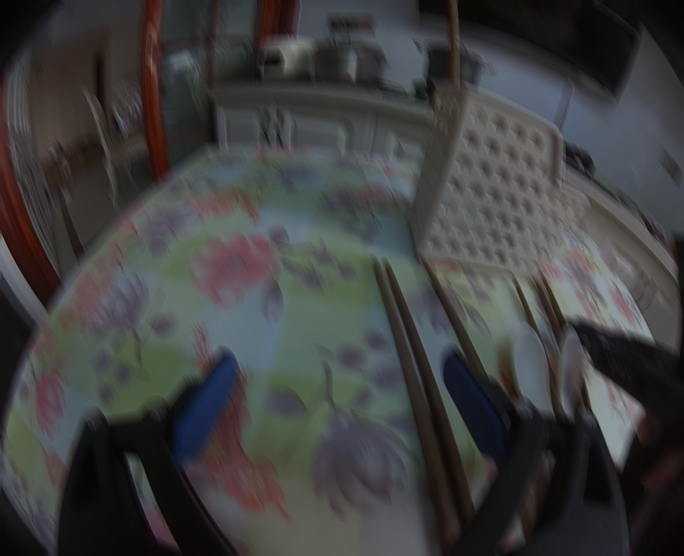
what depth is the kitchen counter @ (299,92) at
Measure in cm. 69
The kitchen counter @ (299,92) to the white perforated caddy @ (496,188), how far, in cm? 79
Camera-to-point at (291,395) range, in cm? 13
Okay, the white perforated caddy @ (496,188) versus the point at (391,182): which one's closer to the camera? white perforated caddy @ (496,188)
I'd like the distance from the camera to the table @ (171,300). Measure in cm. 17
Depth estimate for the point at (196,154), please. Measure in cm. 114
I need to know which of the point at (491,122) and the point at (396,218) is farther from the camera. point at (396,218)
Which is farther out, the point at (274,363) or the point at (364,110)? point at (364,110)
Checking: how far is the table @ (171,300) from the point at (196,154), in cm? 135
